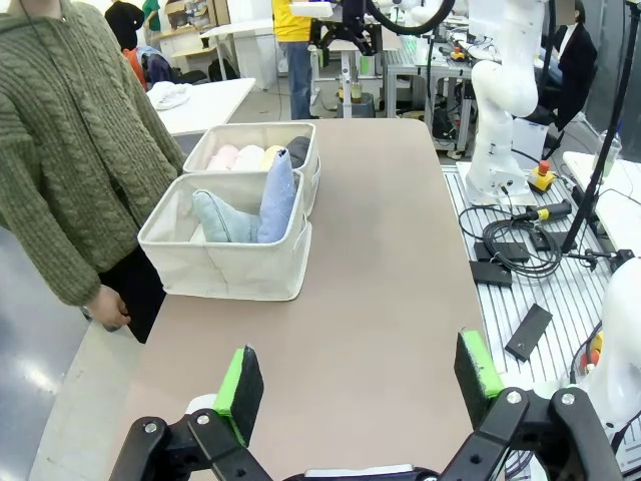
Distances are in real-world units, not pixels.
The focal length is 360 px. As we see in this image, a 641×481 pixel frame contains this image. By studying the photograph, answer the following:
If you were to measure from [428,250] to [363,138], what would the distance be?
0.492 m

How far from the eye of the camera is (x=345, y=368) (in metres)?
0.546

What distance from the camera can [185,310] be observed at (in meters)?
0.646

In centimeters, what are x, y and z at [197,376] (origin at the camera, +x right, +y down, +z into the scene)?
(-19.7, 21.7, 54.6)

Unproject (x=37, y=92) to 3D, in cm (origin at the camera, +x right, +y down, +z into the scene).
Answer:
(-50.2, -27.0, 46.8)

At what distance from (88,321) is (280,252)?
5.713 ft

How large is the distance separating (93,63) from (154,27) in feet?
12.119

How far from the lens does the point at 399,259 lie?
2.311ft

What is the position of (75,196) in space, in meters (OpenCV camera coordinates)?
(-0.485, -0.094, 0.610)

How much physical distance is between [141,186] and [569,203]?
3.967 feet

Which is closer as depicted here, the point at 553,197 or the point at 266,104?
the point at 553,197

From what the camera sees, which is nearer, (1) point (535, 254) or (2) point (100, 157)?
(2) point (100, 157)

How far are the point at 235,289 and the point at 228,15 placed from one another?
3.879 metres

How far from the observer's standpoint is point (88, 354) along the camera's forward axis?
5.093 ft

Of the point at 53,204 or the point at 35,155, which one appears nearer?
the point at 35,155

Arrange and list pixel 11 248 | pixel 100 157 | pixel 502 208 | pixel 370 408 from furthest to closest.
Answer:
pixel 11 248
pixel 502 208
pixel 100 157
pixel 370 408

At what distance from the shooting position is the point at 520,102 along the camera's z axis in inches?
30.66

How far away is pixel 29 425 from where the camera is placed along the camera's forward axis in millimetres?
1233

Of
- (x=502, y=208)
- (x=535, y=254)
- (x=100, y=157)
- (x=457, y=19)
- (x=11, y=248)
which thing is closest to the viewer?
(x=100, y=157)

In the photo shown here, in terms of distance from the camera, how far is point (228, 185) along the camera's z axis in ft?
2.451

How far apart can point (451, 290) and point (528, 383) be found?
0.268 meters

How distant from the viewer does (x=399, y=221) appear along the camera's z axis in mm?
782

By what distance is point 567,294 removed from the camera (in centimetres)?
75.6
